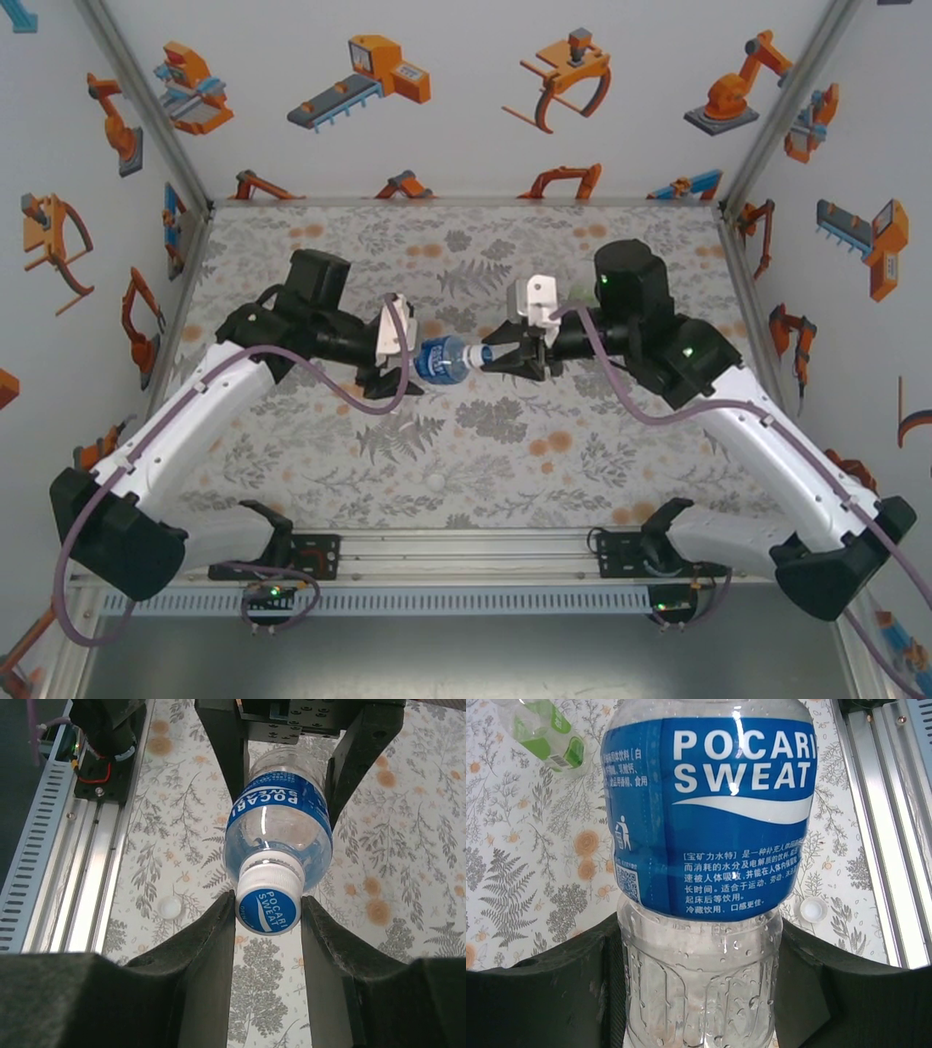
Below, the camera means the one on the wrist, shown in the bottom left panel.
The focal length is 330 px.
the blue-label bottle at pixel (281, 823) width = 58 mm
